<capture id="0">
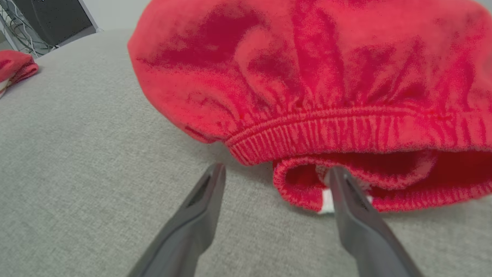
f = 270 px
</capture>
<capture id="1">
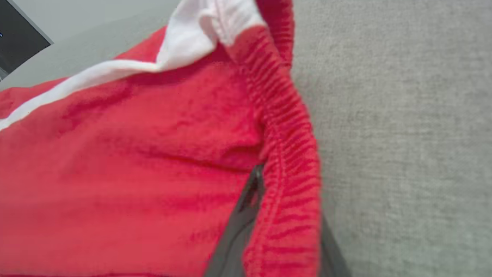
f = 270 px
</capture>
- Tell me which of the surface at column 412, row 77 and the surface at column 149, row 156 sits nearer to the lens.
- the surface at column 412, row 77
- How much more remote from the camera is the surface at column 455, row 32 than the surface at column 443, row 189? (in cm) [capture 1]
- approx. 4.0 centimeters
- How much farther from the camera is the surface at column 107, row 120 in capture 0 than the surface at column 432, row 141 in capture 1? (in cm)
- 15.2 centimeters
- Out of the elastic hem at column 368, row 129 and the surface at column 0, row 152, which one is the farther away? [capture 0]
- the surface at column 0, row 152
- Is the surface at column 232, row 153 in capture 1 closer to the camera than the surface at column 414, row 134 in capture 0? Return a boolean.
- false
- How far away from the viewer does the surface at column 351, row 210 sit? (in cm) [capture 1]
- approx. 8.3 centimeters
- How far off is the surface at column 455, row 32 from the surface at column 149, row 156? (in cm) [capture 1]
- approx. 15.3 centimeters
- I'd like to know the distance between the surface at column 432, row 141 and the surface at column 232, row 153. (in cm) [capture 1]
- approx. 7.5 centimeters
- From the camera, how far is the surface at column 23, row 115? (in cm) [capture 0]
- approx. 29.3 centimeters
